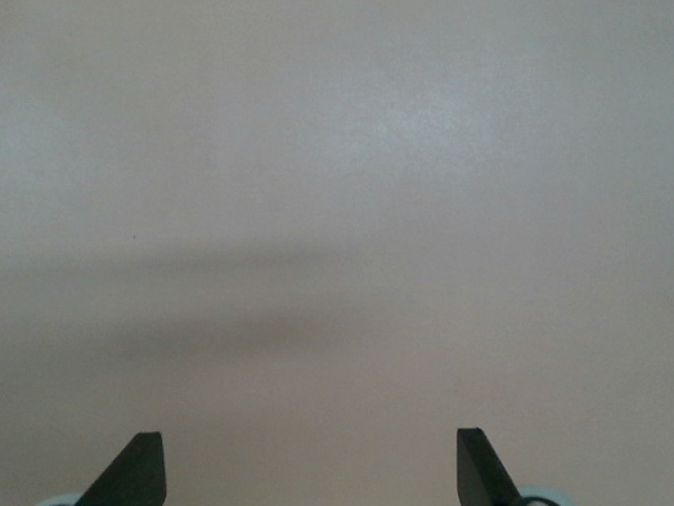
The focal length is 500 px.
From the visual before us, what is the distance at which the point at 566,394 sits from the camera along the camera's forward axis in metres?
0.649

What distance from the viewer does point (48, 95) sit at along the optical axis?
1.964 feet

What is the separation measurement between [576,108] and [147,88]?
0.519 metres

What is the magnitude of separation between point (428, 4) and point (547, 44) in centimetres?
15.0

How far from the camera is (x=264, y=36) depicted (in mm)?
588

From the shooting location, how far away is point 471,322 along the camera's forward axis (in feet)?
2.086

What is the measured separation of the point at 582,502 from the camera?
0.670m

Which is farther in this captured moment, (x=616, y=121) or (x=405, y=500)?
(x=405, y=500)

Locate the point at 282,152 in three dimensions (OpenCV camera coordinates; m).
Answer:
(-0.066, -0.122, 0.607)

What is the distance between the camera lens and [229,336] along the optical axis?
25.15 inches

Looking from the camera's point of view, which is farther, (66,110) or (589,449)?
(589,449)

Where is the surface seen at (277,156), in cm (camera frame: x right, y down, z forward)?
(-7.3, -11.7, 60.8)

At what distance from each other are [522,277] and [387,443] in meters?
0.281

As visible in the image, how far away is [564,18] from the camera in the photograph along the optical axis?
58.4 cm

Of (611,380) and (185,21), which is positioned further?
(611,380)

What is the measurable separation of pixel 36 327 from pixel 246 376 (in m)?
0.274

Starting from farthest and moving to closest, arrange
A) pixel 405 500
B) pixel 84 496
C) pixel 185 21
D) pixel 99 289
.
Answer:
pixel 405 500 > pixel 99 289 > pixel 185 21 > pixel 84 496

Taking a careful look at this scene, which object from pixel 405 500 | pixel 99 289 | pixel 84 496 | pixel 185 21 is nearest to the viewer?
pixel 84 496

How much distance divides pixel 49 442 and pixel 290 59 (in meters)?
0.581

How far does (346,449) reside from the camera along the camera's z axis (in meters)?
0.661

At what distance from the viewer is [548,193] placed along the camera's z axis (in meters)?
0.613

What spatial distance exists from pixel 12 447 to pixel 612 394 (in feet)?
2.616

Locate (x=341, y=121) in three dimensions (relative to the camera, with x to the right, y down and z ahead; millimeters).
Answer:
(6, -158, 602)
